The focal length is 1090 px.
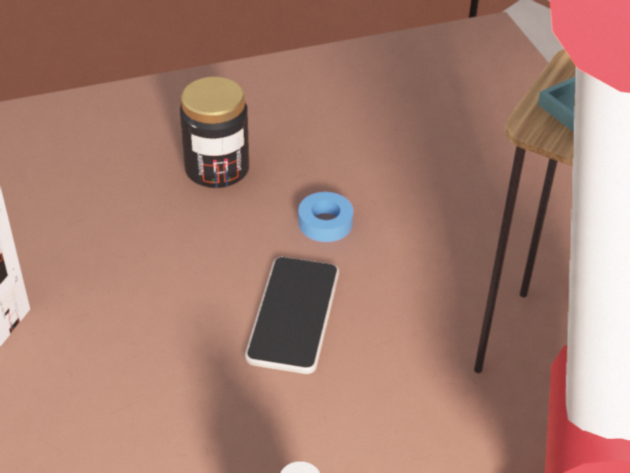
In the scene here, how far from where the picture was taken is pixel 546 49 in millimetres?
1809

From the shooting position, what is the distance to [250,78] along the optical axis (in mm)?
1405

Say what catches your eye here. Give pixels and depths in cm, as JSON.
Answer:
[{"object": "jar", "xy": [215, 132], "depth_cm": 118.8}, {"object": "phone", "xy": [293, 315], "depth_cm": 110.3}]

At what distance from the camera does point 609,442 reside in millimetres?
732

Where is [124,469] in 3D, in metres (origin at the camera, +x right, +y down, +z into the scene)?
(-0.171, 0.209, 0.979)

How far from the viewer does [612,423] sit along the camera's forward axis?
28.50 inches

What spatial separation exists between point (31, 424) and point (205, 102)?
39.2 centimetres

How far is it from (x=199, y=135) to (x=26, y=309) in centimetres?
26.3

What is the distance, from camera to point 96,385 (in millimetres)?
1046

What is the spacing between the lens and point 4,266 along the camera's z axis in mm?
1042

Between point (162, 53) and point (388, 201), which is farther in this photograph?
point (162, 53)

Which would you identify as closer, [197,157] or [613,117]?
[613,117]

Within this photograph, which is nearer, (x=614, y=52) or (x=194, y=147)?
(x=614, y=52)

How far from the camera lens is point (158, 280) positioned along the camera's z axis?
1146 mm

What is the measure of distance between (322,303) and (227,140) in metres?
0.220

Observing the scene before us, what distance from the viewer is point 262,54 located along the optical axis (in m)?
2.518

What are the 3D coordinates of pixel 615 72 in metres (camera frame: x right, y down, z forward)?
(0.143, -0.078, 0.519)

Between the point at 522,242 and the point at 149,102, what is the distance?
1.633 ft
